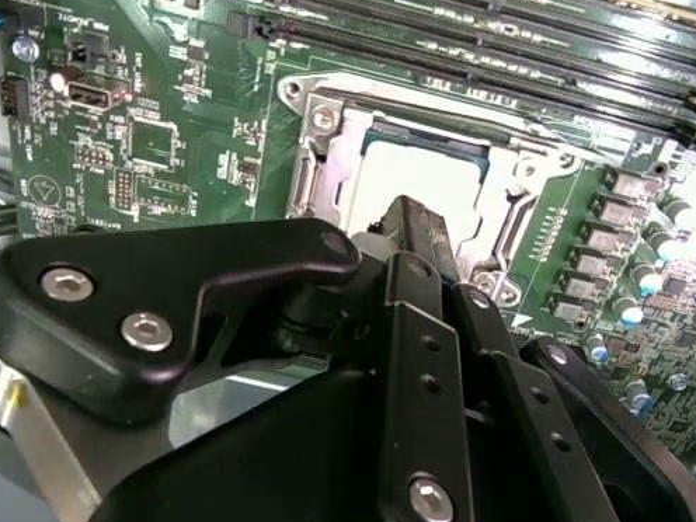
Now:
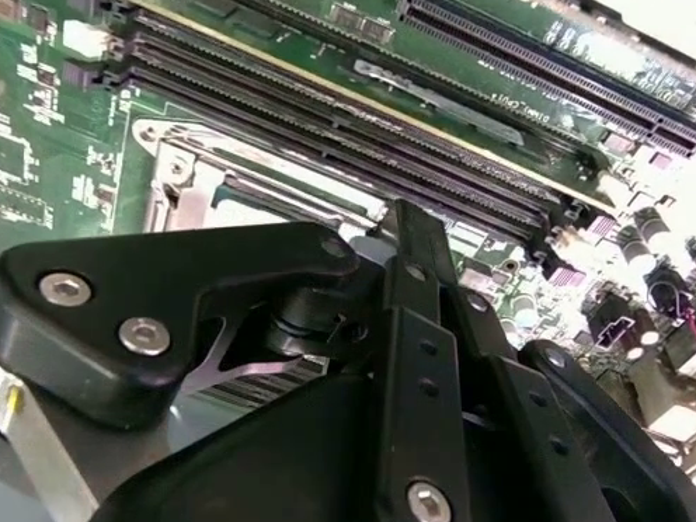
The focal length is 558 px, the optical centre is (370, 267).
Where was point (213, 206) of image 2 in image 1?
[362, 153]
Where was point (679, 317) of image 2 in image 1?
out of view
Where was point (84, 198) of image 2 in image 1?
[229, 175]
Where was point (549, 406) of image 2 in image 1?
on the gripper
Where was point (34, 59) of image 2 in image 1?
[185, 36]
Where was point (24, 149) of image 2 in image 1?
[172, 133]
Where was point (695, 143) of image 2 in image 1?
out of view
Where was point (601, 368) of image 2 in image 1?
out of view
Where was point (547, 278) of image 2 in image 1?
out of view
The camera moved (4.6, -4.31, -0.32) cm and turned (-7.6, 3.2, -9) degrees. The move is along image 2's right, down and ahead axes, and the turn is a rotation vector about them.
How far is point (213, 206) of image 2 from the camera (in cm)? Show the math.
Match in image 1: (362, 153)
Lens distortion: small
With the camera's turn undone = (362, 153) rotated by (7.6, -3.2, 9) degrees = (355, 71)
Disparity in x = 355 - 213 = 142 px
Pixels from centre = 355 - 370 = -15 px
Depth = (focal length * move right - pixels from centre * move ahead) / disparity = (558 * 4.6 - (-15) * (-0.32)) / 142 = (2566.8 - 4.8) / 142 = 2562 / 142 = 18.0 cm
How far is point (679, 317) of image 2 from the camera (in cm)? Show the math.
Match in image 1: out of view, so can't triangulate
Depth: about 17.5 cm
